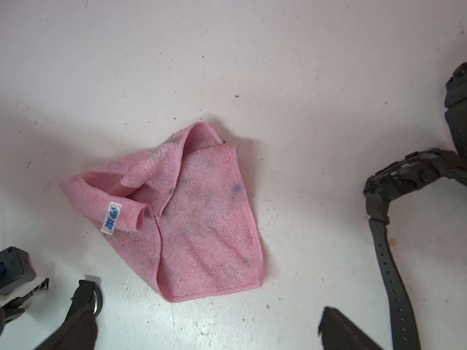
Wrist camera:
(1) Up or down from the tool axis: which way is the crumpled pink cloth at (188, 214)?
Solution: down
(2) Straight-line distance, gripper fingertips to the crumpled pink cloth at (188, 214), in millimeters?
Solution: 168 millimeters
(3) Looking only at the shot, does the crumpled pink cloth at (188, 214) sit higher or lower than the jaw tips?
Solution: higher
